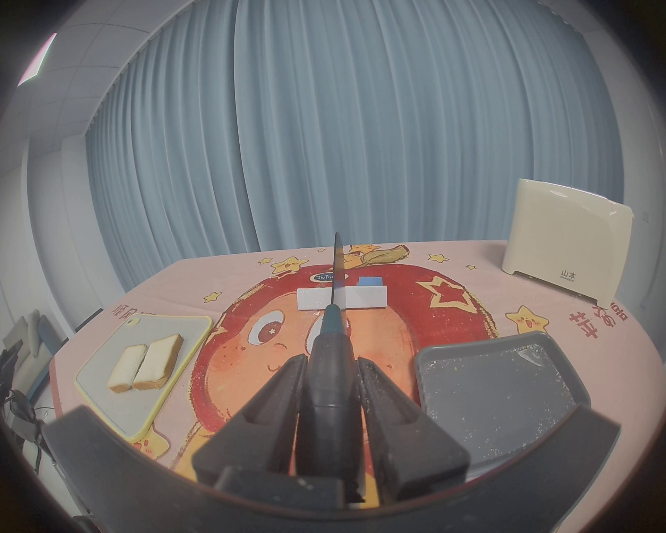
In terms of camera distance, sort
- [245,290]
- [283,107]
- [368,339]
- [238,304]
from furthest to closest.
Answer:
[283,107]
[245,290]
[238,304]
[368,339]

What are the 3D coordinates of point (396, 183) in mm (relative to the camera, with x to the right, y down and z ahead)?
(305, -396, 788)

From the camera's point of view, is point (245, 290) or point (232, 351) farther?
point (245, 290)

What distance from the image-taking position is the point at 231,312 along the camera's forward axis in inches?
9.79

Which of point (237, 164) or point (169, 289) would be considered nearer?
point (169, 289)

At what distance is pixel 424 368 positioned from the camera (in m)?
0.13

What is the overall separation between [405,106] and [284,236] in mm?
905

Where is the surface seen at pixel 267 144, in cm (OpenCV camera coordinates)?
(-34.5, -64.0, 80.2)

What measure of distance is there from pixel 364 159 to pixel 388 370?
868 mm

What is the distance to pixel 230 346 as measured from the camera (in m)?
0.19

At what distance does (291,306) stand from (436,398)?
20.2 centimetres

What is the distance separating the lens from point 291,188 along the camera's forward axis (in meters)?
0.88

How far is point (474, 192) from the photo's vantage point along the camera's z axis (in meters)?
0.73

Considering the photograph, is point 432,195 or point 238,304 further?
point 432,195

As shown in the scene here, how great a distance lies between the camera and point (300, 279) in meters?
0.32

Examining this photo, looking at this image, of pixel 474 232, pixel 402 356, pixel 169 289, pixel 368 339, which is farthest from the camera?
pixel 474 232

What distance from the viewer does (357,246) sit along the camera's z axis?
0.43 metres

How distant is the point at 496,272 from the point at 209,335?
0.46 metres

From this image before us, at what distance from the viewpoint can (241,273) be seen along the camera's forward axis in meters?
0.38

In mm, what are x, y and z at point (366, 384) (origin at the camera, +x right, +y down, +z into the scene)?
(13, 46, 63)

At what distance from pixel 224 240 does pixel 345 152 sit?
0.90 metres

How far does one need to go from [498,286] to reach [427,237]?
2.406 ft

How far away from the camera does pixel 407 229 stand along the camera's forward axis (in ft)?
2.85
